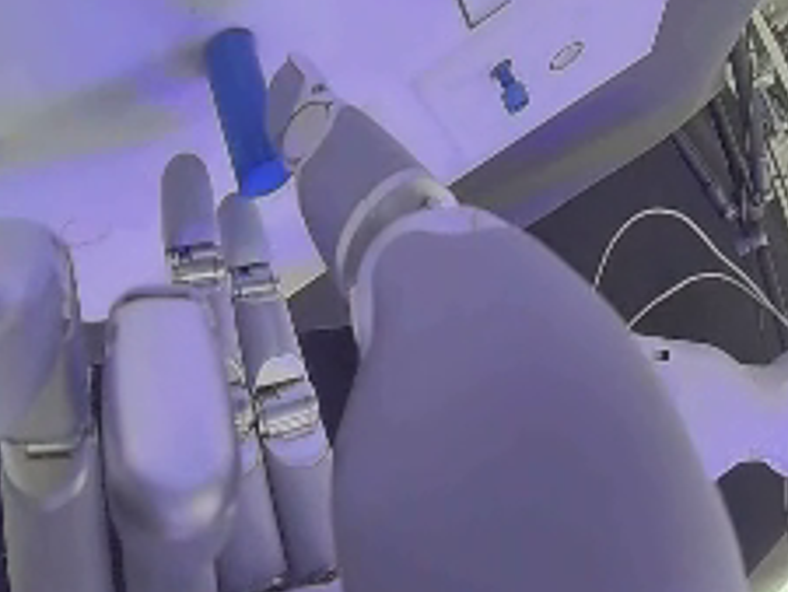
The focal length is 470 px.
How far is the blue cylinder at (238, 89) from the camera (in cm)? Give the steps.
True size ≈ 4.4 cm
Endpoints: (224, 30), (265, 193)
Apparent size = √((265 - 224)² + (193 - 30)²) = 168 px
Distance = focal length · true size / apparent size = 470 · 4.4 / 168 = 12.3 cm
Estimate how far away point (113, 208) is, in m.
0.19
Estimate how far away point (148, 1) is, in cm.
11.5
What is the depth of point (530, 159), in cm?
41.0
